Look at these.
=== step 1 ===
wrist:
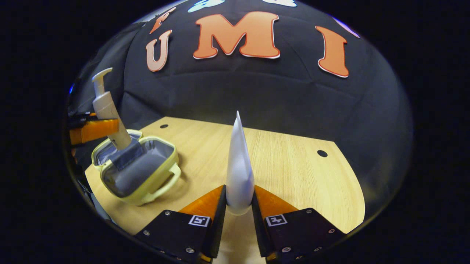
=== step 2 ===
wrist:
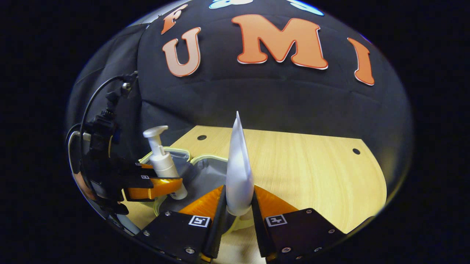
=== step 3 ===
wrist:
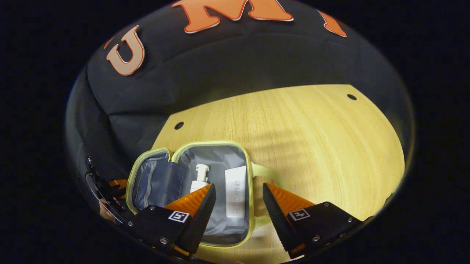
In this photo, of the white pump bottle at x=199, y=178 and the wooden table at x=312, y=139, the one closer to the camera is the white pump bottle.
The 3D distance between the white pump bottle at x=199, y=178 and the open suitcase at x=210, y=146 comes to 0.09 meters.
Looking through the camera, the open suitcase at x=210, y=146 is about 0.29 meters away.
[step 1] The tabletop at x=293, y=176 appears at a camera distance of 0.32 meters.
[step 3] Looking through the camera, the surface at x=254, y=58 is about 0.36 meters away.
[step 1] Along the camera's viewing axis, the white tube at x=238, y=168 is 0.10 meters out.
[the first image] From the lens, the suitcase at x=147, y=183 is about 0.19 meters away.
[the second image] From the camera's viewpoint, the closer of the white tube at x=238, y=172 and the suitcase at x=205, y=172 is the white tube.
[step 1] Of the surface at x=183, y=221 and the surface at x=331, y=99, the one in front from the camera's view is the surface at x=183, y=221.
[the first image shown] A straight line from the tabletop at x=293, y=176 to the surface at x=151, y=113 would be 0.83 meters long.
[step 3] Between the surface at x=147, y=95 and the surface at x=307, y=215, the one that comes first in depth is the surface at x=307, y=215.
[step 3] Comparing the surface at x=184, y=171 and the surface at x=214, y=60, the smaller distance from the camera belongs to the surface at x=184, y=171.
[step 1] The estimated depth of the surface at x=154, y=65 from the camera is 0.46 meters.
